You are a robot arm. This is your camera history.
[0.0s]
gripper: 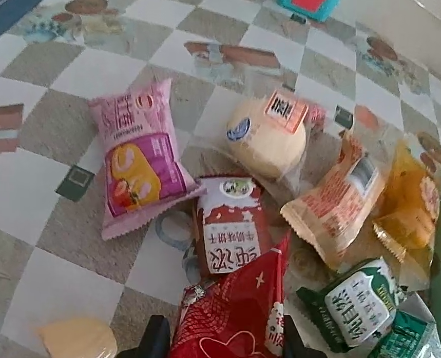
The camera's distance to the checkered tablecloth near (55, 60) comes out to 0.251 metres.
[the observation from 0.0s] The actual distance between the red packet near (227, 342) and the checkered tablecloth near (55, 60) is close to 0.278 metres.
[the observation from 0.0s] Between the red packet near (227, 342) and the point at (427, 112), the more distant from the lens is the point at (427, 112).
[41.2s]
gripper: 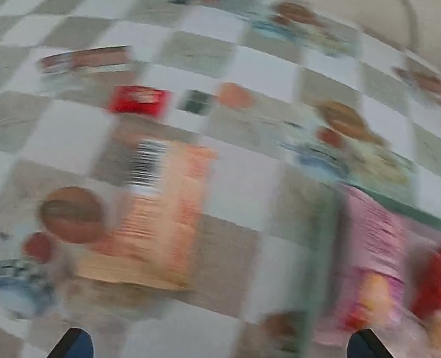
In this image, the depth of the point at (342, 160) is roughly 0.250 metres.
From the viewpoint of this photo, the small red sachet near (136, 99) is 0.239 metres away.
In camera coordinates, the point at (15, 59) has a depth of 0.260 metres.
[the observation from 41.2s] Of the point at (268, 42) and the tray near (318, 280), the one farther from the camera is the point at (268, 42).
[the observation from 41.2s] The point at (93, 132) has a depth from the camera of 0.229 metres.
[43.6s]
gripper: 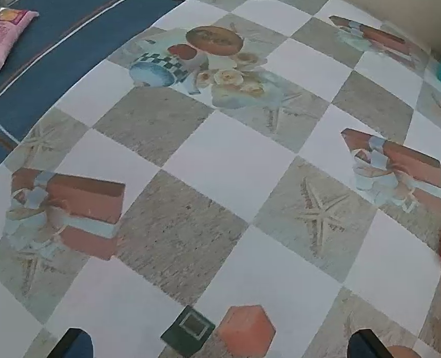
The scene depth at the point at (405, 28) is 0.309 metres.
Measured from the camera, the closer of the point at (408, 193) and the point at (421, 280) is the point at (421, 280).
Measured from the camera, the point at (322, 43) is 0.275 metres away.
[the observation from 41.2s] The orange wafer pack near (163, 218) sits 0.170 metres from the camera.
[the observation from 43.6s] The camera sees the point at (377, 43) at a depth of 0.289 metres.
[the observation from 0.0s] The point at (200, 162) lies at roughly 0.227 metres from the camera.
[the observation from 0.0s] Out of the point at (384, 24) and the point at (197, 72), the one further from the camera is the point at (384, 24).
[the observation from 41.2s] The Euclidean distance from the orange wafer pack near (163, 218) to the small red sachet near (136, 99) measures 0.115 metres.
